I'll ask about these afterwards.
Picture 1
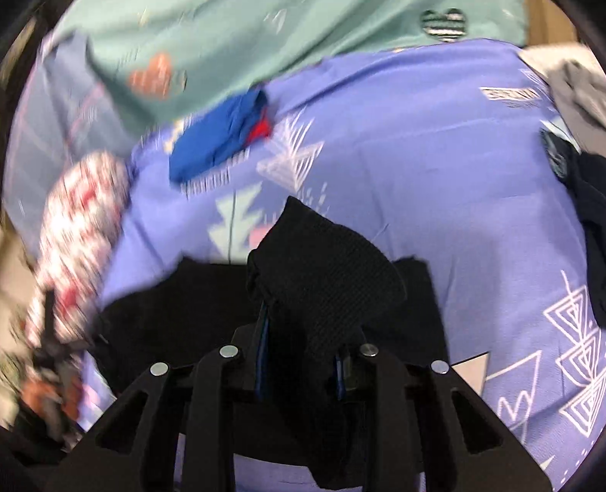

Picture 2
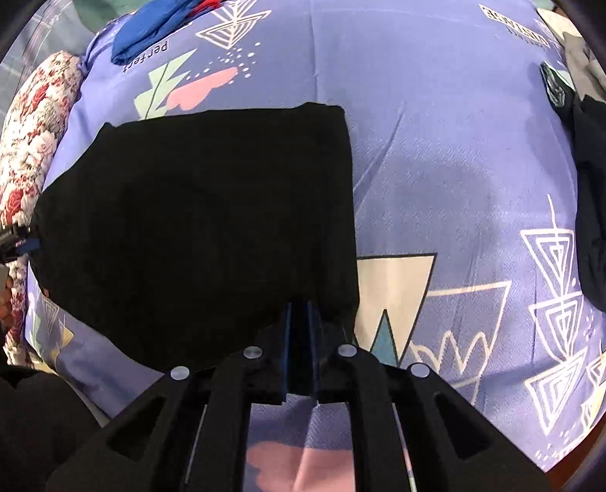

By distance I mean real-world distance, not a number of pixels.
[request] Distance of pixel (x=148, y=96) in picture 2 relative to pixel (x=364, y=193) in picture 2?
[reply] Approximately 0.298 m
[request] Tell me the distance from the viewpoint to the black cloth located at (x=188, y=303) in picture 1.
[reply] Approximately 0.284 m
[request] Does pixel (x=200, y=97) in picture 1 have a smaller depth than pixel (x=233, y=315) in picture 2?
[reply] Nope
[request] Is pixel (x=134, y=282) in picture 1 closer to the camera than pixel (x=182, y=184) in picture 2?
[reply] Nope
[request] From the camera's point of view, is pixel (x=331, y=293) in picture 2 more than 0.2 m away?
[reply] Nope
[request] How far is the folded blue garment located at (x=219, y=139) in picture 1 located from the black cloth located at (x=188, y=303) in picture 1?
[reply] Approximately 0.269 m
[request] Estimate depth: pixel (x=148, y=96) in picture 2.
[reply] Approximately 0.211 m
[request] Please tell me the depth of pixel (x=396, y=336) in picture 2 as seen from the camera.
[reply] Approximately 0.121 m
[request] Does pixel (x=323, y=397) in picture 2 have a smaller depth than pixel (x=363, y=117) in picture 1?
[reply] Yep
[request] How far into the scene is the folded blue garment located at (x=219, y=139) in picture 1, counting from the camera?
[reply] Approximately 0.353 m
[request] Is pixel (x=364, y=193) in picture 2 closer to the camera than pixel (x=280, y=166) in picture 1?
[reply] Yep
